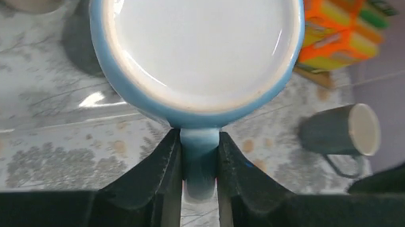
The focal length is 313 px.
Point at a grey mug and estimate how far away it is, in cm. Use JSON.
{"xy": [348, 132], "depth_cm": 47.6}
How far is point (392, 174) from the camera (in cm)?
24.4
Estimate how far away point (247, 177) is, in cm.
8.9
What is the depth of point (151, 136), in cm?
41.2
